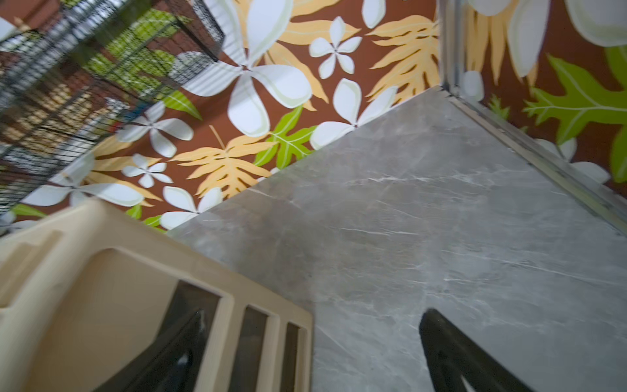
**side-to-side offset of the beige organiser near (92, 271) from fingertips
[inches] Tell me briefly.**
Looks like 4.7 inches to the left.

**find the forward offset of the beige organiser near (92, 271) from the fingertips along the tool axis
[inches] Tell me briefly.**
Around 1.0 inches to go.

